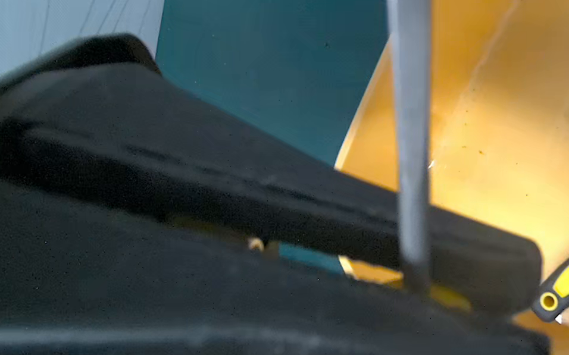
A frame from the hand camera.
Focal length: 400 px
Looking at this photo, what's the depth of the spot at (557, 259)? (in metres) 0.176
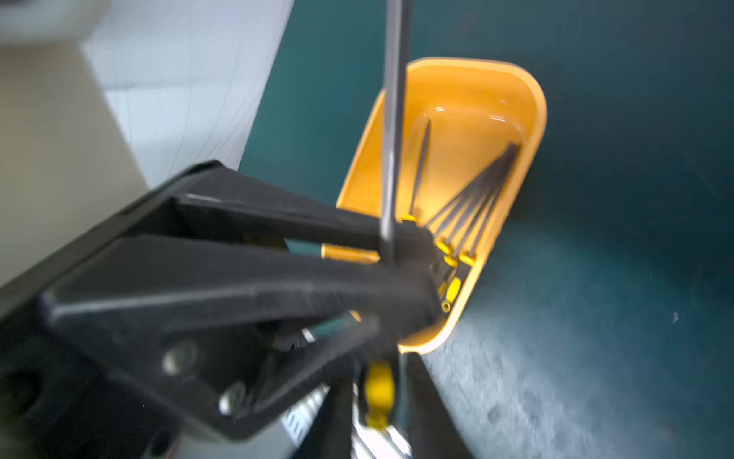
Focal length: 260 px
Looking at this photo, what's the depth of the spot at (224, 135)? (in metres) 0.550
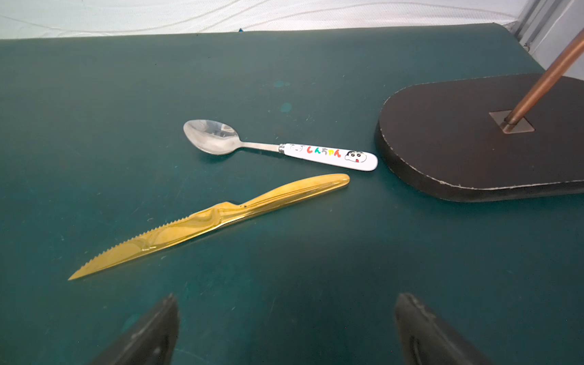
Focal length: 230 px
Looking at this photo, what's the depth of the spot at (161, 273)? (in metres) 0.169
